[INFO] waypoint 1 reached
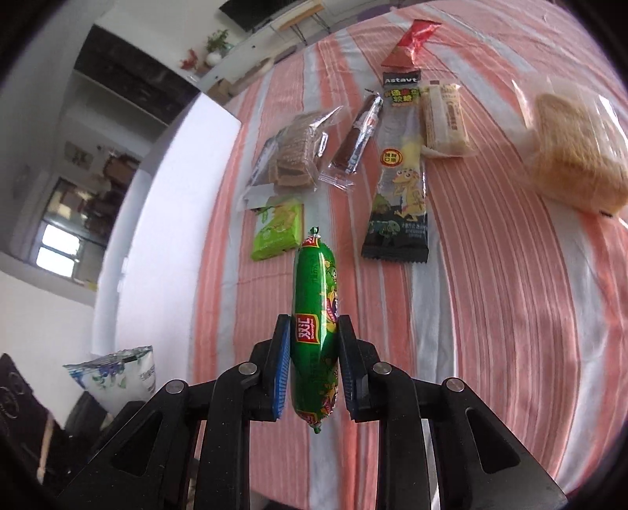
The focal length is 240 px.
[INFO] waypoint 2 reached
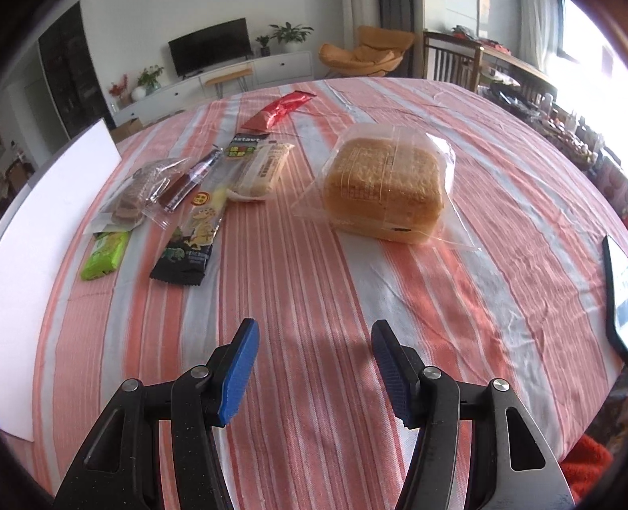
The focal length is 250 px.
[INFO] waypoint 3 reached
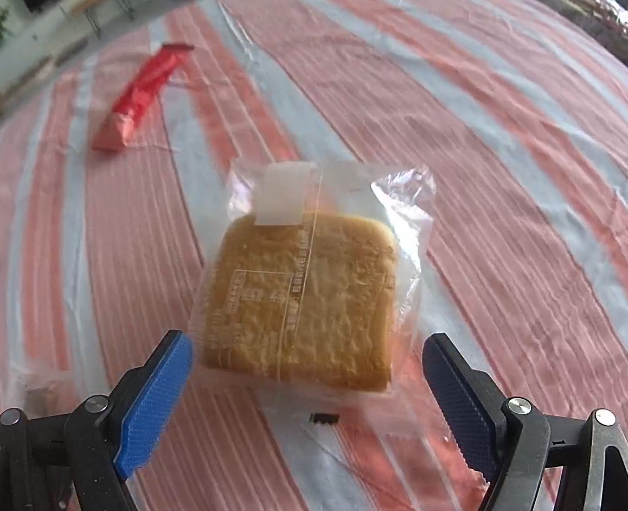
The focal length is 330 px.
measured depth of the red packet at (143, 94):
9.3 in
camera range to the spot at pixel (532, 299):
5.8 in
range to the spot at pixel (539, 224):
6.5 in
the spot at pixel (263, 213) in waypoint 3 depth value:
5.1 in
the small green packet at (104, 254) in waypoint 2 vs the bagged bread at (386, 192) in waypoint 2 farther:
The small green packet
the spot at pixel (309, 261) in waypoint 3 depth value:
4.7 in
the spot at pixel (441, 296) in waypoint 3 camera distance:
6.2 in
